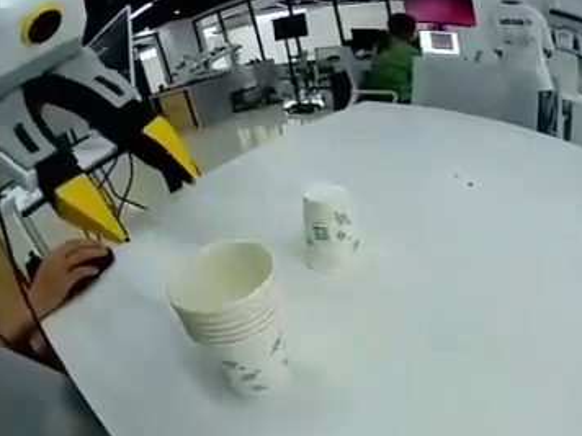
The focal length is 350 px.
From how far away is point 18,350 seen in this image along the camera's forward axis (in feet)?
1.12

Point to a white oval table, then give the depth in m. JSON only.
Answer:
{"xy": [543, 315], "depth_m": 0.274}

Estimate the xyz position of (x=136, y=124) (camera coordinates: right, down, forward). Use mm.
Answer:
(-97, -66, 204)

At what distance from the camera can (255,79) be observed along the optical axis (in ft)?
16.89

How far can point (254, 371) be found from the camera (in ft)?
0.74

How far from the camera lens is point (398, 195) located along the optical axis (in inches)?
20.65

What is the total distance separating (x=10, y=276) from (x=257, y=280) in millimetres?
1819

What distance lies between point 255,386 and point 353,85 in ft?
7.22

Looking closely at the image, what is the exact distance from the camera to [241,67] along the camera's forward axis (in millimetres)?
5057

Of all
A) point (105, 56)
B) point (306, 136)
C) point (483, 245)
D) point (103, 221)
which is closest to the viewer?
point (103, 221)

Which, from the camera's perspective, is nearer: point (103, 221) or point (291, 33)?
point (103, 221)

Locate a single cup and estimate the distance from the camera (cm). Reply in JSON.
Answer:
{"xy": [329, 226], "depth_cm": 35.4}

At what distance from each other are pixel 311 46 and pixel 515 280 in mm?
5211

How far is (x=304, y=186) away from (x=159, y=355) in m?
0.38

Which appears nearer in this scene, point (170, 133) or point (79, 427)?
point (170, 133)

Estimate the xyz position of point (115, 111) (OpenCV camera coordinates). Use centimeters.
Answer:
(-11.0, -7.7, 19.8)

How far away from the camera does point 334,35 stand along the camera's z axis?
4505mm

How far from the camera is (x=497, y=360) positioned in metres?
0.24

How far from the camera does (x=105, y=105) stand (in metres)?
0.20
